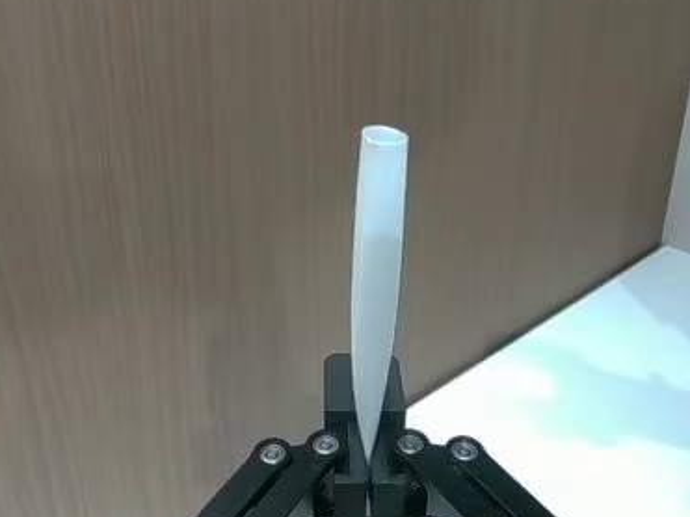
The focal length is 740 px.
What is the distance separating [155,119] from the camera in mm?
338

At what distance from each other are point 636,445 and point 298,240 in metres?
0.30

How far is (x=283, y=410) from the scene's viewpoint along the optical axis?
18.43 inches

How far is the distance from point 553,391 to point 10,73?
1.516 ft

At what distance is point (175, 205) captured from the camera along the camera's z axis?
36.2cm

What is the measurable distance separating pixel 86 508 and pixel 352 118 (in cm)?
25.5

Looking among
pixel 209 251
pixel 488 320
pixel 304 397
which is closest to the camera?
pixel 209 251

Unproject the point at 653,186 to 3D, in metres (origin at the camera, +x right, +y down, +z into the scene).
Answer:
(0.315, -0.074, 0.744)

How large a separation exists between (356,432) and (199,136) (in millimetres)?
228

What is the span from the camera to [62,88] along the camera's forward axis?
303mm

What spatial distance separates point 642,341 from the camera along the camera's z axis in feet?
2.13

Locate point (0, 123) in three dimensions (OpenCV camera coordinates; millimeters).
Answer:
(-140, -55, 292)

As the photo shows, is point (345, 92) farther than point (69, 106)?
Yes

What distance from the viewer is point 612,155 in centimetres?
65.7

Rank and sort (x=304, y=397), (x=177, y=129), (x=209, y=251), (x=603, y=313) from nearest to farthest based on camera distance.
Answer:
(x=177, y=129), (x=209, y=251), (x=304, y=397), (x=603, y=313)

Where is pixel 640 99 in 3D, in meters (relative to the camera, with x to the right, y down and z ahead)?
(0.270, -0.146, 0.661)

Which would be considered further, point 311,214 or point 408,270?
point 408,270

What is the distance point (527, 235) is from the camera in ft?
1.97

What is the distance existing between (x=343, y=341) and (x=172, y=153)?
0.19m

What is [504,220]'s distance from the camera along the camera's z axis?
571mm

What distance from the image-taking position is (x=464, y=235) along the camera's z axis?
21.24 inches

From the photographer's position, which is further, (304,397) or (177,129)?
(304,397)

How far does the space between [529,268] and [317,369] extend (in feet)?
0.77
